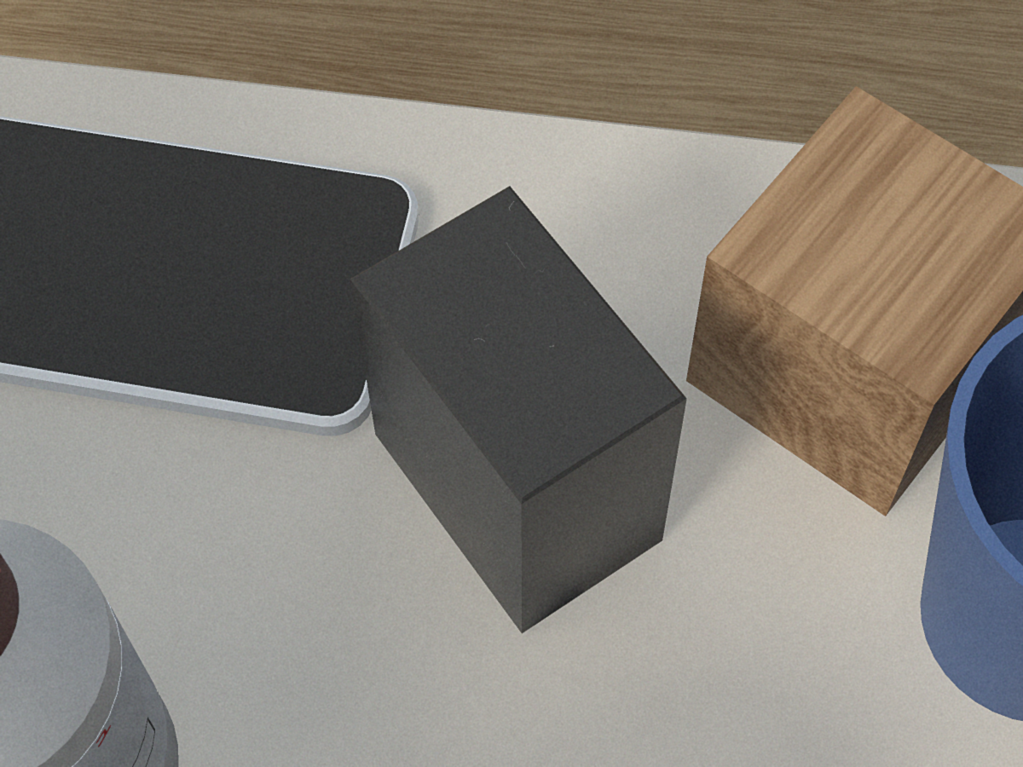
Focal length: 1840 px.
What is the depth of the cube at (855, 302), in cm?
42.1
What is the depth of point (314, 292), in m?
0.45
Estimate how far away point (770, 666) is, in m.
0.41
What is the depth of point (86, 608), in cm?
33.2
